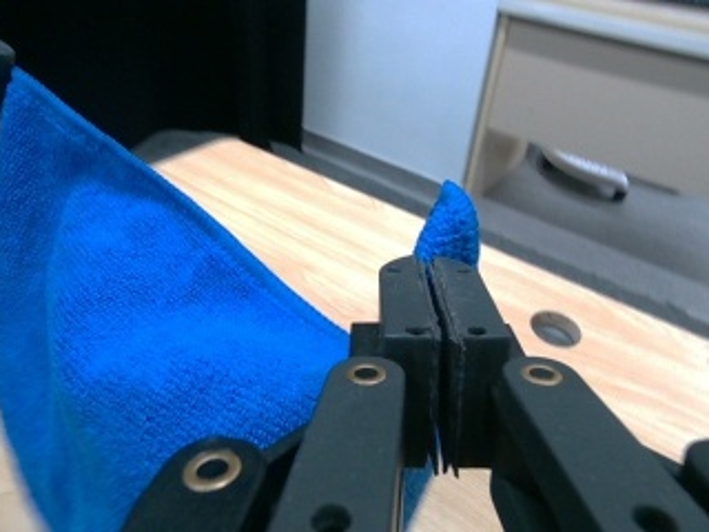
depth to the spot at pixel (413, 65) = 159 centimeters
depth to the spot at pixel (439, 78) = 156 centimeters
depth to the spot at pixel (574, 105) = 138 centimeters
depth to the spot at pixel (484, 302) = 9 centimeters
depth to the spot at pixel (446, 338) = 8 centimeters
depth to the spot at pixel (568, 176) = 199 centimeters
